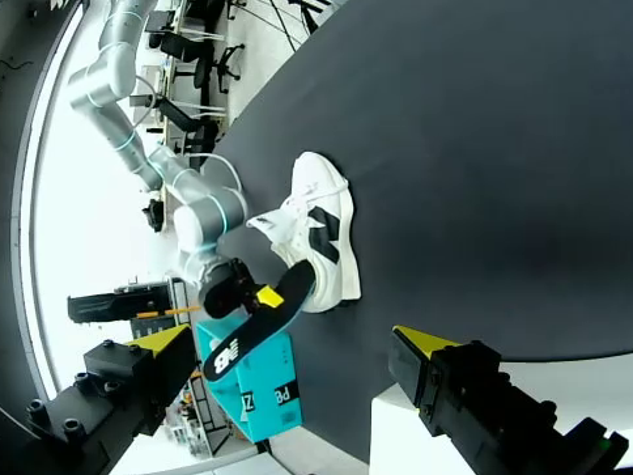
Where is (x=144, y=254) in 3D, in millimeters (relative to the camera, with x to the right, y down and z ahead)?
(-2052, 224, 2853)

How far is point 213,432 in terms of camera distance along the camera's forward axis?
3.024 m

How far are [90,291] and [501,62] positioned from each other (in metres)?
3.695

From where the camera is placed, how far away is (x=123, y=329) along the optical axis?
8.448 feet

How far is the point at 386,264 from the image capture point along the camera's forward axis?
0.431 meters

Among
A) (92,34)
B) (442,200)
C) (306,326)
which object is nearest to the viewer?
(442,200)

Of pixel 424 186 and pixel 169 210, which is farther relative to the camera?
pixel 169 210

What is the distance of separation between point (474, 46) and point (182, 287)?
3.532 m

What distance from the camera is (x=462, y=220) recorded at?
0.325 meters

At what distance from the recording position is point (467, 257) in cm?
32.2

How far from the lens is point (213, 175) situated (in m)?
1.070

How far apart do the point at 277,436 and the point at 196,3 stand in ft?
19.128

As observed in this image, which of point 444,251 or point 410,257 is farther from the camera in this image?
point 410,257

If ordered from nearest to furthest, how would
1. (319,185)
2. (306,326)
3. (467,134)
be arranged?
(467,134), (319,185), (306,326)

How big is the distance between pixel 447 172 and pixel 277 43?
93.48 inches

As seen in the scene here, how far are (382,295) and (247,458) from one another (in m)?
3.630

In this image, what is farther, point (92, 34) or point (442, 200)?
point (92, 34)

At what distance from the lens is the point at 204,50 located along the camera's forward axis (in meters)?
2.445

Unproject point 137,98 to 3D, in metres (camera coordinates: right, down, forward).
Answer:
(-2.092, -1.647, 2.471)

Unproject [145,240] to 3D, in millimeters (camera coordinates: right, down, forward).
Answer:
(-2050, 49, 2881)

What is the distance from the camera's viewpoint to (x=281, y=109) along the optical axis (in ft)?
2.085

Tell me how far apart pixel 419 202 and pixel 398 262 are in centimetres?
9.8

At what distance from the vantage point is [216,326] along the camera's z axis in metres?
0.815
